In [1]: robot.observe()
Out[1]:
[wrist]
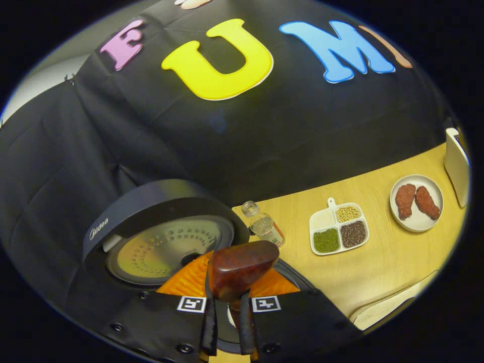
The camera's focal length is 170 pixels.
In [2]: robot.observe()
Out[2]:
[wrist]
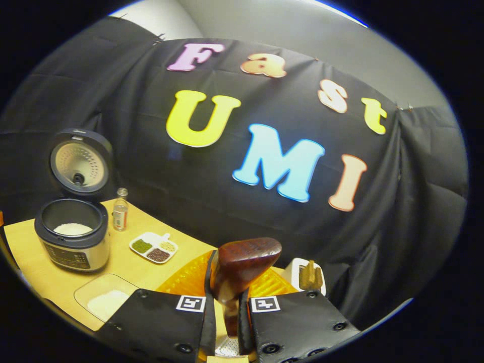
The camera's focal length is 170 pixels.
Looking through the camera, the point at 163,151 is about 0.66 m away.
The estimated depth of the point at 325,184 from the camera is 0.67 m.
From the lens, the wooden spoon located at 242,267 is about 0.07 m away.
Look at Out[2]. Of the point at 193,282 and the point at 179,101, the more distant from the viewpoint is the point at 179,101.
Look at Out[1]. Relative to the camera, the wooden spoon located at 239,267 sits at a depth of 0.06 m.
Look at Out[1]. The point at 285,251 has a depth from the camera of 0.41 m.
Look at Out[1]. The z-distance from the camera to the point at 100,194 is 0.63 m.
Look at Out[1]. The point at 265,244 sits 0.08 m from the camera.
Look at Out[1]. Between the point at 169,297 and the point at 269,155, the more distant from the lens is the point at 269,155.
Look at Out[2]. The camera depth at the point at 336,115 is 0.67 m.
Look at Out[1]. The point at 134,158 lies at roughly 0.61 m from the camera.
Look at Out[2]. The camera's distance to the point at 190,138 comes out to 0.65 m.
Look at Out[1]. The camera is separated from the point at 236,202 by 0.65 m.
